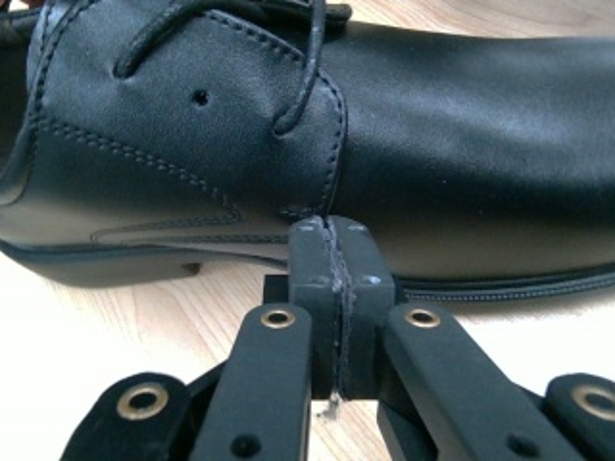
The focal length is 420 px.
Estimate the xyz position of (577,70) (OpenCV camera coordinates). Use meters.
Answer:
(0.074, -0.044, 0.117)

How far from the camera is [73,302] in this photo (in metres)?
0.189

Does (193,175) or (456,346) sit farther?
(193,175)

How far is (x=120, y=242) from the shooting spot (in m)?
0.142

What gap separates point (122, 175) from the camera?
95mm

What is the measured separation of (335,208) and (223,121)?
36 mm

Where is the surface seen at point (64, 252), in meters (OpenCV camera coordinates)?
(-0.092, 0.008, 0.153)

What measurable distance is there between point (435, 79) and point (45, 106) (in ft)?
0.303

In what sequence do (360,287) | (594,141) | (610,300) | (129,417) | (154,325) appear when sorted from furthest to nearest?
(154,325)
(610,300)
(594,141)
(360,287)
(129,417)

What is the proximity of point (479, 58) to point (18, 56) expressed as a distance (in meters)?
0.127

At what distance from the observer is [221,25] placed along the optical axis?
0.091m

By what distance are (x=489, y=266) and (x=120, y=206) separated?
105 mm

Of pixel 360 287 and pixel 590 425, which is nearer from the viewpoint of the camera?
pixel 590 425

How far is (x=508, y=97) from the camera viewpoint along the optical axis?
4.25 inches

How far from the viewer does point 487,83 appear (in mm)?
110

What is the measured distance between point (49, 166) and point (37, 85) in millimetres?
17

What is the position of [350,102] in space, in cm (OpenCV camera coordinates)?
(1.0, -3.0, 10.0)

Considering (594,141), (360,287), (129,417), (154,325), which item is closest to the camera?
(129,417)

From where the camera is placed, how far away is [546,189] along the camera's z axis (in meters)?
0.102

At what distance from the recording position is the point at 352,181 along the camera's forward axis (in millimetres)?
103

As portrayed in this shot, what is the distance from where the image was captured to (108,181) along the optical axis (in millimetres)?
95

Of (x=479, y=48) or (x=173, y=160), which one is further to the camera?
(x=479, y=48)

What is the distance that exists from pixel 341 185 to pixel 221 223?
38 millimetres
